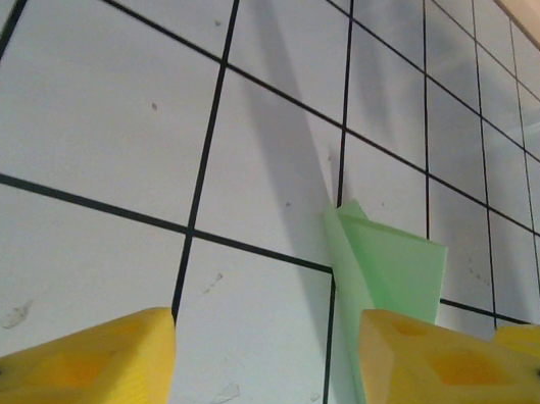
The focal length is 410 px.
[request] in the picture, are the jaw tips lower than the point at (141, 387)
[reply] No.
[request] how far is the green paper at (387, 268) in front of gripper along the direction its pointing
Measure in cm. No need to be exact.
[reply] The forward offset of the green paper at (387, 268) from the gripper's fingertips along the approach axis is 13 cm.
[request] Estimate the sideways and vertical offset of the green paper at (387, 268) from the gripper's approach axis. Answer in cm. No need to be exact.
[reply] The in-plane displacement from the gripper axis to the green paper at (387, 268) amounts to 8 cm to the right and 9 cm down.
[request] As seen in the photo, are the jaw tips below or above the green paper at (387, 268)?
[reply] In the photo, the jaw tips are below the green paper at (387, 268).
